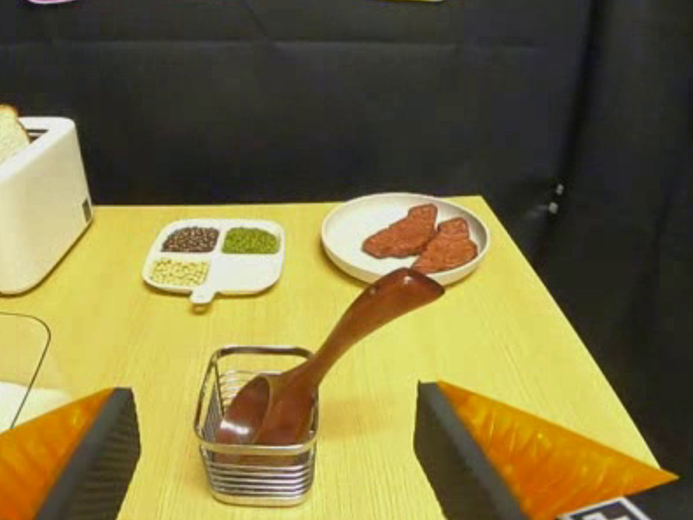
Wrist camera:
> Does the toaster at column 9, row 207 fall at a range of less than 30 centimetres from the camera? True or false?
false
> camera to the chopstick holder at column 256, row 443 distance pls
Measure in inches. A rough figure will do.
Approximately 13 inches.
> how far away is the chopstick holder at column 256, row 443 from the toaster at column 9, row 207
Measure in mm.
Looks like 390 millimetres.
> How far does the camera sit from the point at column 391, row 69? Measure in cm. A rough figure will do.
It's roughly 85 centimetres from the lens.
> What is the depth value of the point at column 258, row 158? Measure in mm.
Approximately 882 millimetres.
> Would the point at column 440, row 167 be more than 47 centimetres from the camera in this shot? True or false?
true
